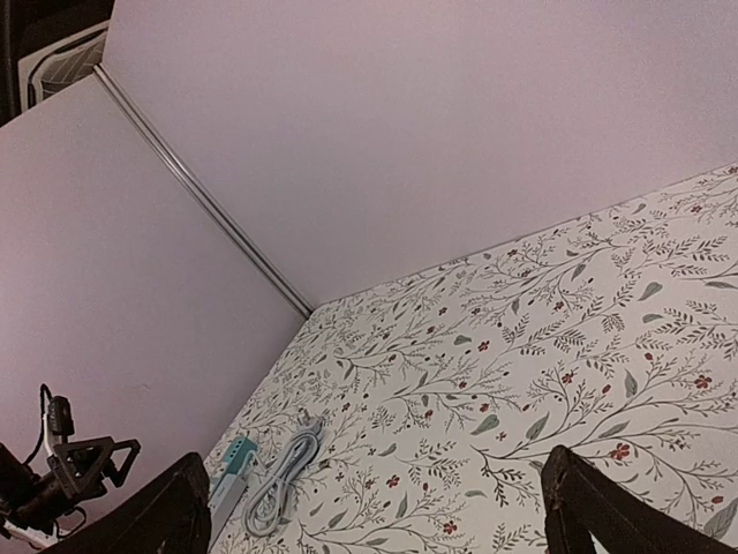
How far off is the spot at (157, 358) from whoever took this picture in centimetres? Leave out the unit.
79.7

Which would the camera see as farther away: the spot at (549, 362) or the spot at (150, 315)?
spot at (150, 315)

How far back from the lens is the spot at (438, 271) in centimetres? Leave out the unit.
73.2

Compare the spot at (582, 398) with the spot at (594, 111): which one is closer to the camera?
spot at (582, 398)

